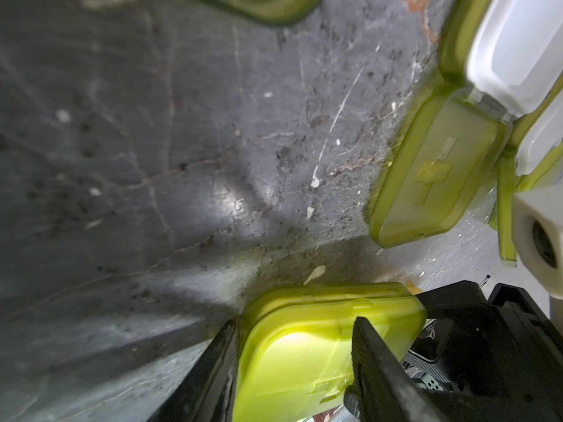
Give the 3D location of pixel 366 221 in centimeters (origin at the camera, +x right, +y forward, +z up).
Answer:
(4.3, 11.6, -0.5)

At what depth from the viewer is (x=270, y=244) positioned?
88mm

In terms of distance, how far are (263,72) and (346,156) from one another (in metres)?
0.042

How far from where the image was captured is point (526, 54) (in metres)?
0.083

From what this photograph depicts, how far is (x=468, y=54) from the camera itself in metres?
0.073

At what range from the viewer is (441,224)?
14.9 centimetres

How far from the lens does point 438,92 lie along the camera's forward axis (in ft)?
0.273

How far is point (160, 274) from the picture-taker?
0.070 m

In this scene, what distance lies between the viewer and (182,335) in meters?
0.087

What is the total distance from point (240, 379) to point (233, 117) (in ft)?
0.293

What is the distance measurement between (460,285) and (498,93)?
10.2 centimetres

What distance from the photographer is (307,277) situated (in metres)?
0.113

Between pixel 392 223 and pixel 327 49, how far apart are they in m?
0.087

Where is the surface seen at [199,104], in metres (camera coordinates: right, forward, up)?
(-0.018, 0.053, 0.022)

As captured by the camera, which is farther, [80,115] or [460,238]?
[460,238]

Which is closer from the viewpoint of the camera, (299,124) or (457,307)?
(299,124)

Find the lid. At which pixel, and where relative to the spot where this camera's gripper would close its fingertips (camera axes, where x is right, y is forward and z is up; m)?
(305, 350), offset (0.004, -0.001, -0.005)

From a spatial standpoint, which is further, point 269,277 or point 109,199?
point 269,277
